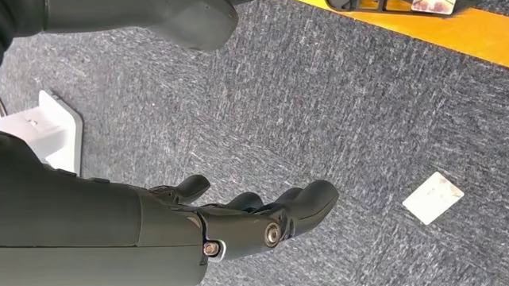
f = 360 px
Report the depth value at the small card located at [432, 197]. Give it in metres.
0.562 m
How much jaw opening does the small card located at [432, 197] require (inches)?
2.0 in
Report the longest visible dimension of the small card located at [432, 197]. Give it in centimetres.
7.9 cm
